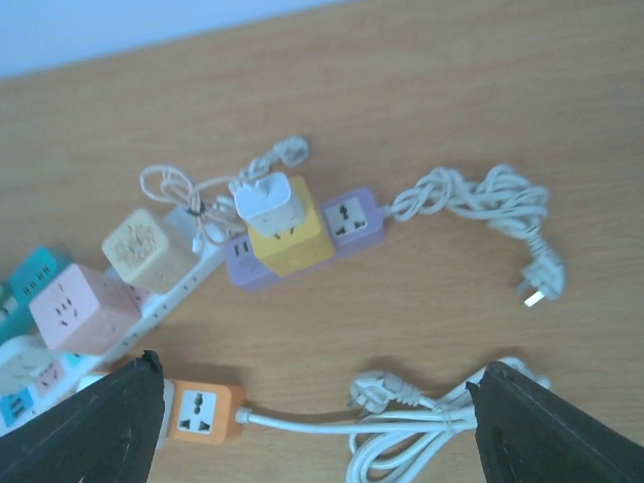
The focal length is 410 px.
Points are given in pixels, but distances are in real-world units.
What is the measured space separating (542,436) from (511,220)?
0.30 m

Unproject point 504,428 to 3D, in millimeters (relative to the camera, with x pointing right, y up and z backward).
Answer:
(36, -37, -80)

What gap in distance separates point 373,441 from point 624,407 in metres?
0.19

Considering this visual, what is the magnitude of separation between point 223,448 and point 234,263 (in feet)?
0.56

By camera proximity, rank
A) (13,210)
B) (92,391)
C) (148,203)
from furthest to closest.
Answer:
(13,210)
(148,203)
(92,391)

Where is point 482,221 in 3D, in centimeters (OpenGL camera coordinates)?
(15.3, 1.9, -38.6)

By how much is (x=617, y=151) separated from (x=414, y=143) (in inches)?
7.37

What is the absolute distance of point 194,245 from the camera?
0.40 metres

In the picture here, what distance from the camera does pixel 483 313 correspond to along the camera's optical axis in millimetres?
356

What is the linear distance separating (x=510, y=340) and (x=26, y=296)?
1.647 feet

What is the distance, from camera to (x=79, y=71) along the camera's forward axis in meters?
0.61

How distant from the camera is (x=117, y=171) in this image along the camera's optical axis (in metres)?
0.52

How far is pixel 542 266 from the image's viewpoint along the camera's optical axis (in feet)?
1.09

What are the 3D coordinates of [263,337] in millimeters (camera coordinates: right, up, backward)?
(-57, -94, -396)

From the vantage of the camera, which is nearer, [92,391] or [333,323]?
[92,391]

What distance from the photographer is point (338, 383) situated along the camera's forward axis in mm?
364

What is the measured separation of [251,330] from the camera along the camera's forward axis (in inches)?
15.79

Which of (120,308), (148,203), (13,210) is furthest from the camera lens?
(13,210)

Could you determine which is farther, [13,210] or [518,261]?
[13,210]

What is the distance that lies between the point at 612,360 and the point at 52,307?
1.565 ft

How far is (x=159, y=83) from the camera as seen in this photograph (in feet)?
1.84

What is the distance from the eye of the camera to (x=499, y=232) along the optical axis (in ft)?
1.24

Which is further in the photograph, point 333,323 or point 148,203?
point 148,203
